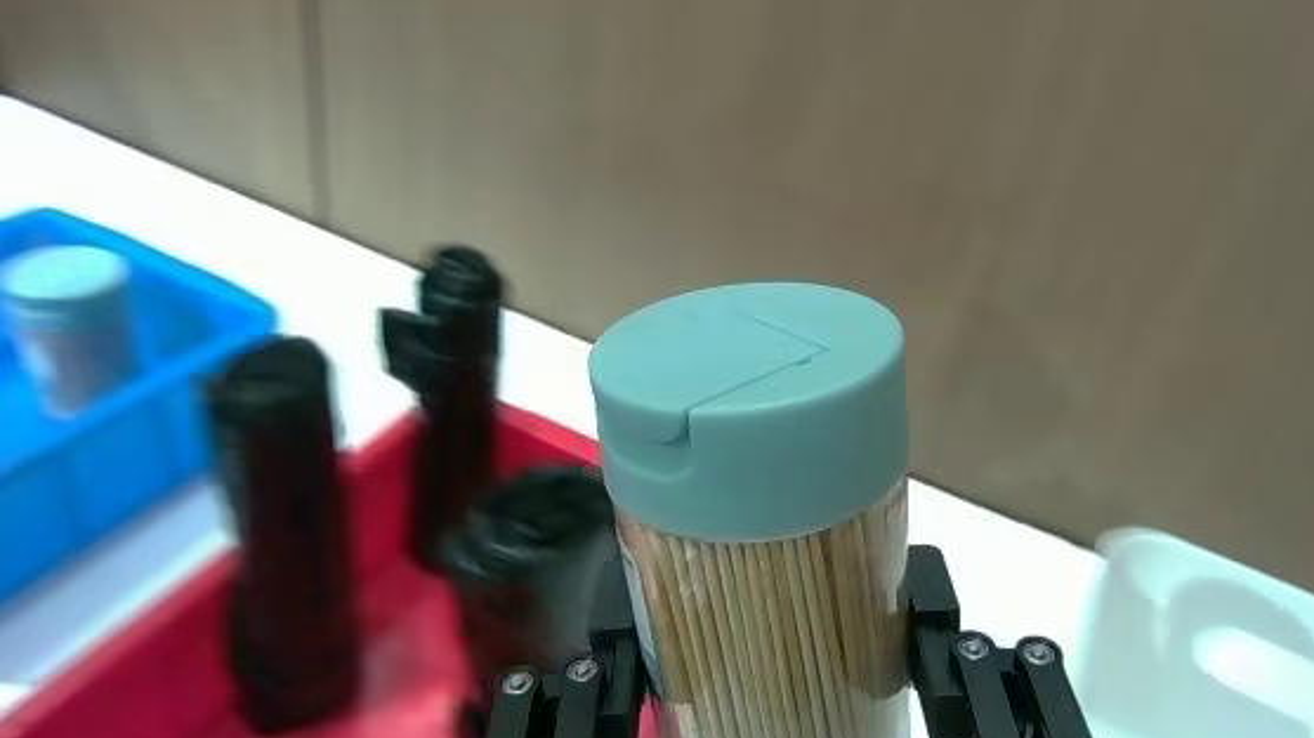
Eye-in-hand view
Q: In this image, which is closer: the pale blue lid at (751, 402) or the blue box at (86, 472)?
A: the pale blue lid
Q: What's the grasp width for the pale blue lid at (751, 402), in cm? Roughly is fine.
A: 4 centimeters
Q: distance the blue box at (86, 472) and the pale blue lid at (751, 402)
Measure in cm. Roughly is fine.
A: 41 centimeters
